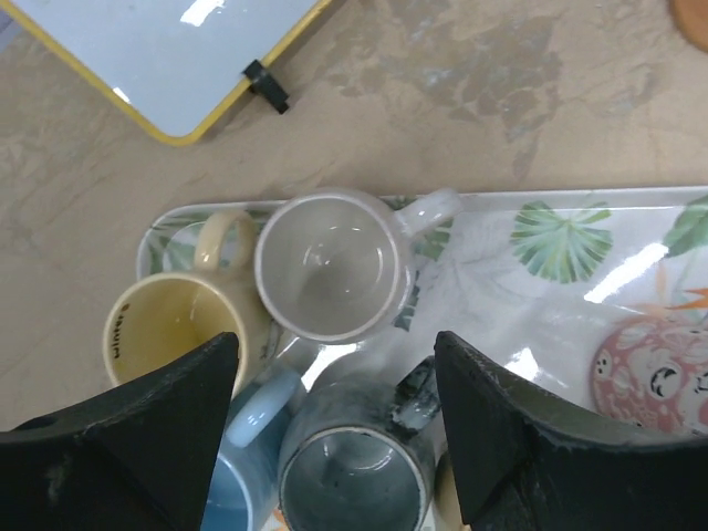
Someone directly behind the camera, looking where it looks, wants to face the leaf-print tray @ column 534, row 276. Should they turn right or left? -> right
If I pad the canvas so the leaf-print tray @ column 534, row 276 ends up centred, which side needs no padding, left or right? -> left
